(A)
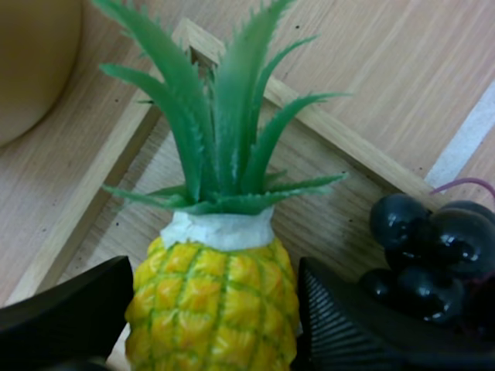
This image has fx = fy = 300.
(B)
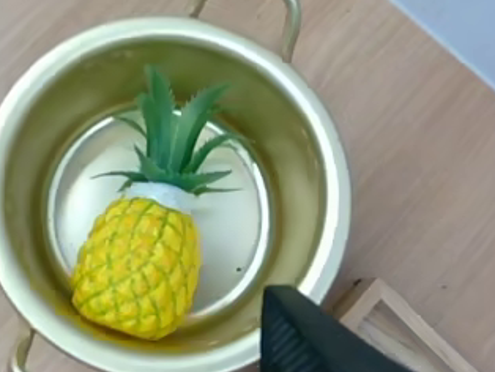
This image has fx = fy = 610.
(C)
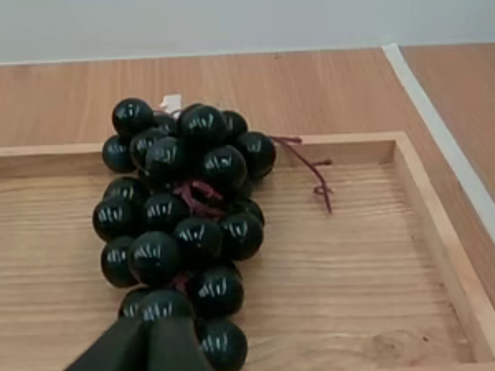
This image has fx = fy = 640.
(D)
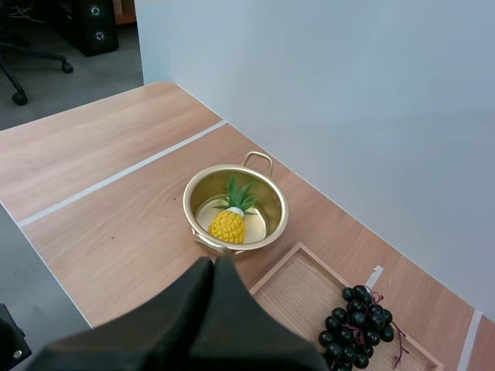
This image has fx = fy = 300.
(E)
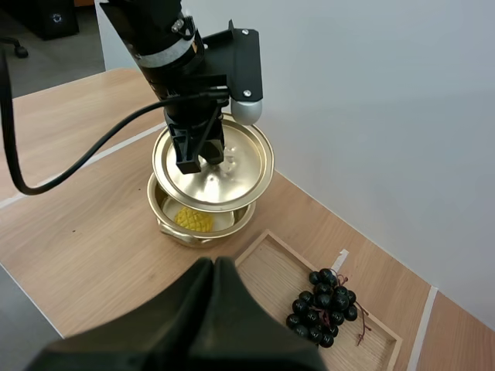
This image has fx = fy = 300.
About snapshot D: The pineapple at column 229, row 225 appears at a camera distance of 453 millimeters.
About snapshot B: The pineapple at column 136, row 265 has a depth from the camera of 232 millimeters.
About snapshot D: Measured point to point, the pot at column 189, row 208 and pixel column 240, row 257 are 118 millimeters apart.
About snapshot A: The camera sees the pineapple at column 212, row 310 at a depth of 81 millimeters.
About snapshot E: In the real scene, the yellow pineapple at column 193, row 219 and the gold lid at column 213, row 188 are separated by 70 millimeters, point to point.
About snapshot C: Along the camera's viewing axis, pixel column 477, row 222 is 327 millimeters out.
